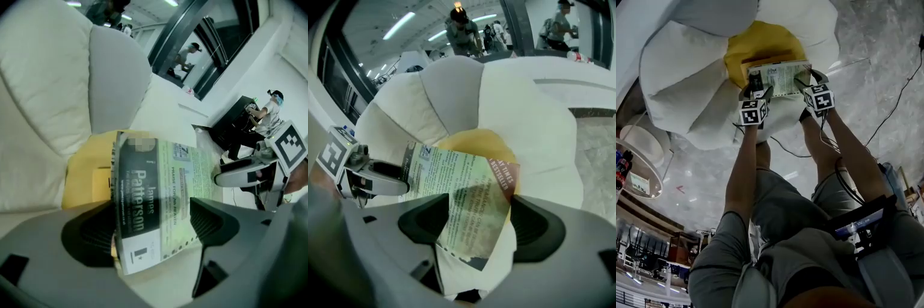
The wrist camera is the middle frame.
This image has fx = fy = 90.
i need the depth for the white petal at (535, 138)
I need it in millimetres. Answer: 182
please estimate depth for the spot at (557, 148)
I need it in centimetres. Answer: 14.7
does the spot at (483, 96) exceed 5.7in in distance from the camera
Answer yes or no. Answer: Yes.
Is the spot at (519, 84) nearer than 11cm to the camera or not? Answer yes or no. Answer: No.
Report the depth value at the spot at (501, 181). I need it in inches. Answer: 3.3
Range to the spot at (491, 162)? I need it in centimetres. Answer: 9.2
